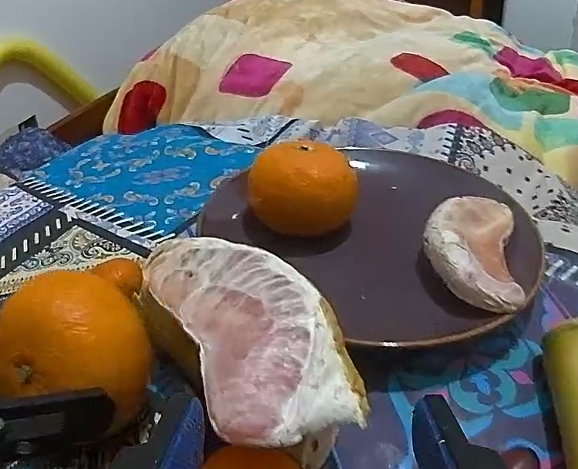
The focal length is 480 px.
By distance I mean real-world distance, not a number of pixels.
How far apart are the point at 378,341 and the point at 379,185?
0.15m

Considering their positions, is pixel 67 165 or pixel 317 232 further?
pixel 67 165

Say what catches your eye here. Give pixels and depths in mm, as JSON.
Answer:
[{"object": "colourful blanket", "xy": [473, 89], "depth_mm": 524}, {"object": "yellow rail", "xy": [14, 54], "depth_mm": 1100}, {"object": "pomelo segment", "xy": [473, 251], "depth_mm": 222}, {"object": "brown plate", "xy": [381, 289], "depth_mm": 237}]

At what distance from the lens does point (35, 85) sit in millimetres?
1234

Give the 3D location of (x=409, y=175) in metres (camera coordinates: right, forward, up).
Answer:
(0.084, 0.326, 0.042)

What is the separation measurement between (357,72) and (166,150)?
0.32 m

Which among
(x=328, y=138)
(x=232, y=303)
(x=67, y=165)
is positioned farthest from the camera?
(x=328, y=138)

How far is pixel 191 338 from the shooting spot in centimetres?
16.1

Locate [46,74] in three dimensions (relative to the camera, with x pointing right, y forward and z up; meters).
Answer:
(-0.718, 1.240, 0.496)

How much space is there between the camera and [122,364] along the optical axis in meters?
0.15

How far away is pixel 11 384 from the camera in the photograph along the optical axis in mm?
143

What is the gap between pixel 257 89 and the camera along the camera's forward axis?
2.007 ft

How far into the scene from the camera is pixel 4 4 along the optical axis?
1.04 metres

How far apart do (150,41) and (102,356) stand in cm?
170.2

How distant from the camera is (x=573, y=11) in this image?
152.8cm

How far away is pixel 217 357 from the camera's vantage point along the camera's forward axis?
0.15m

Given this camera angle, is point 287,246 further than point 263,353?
Yes

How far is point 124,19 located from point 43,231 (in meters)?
1.43
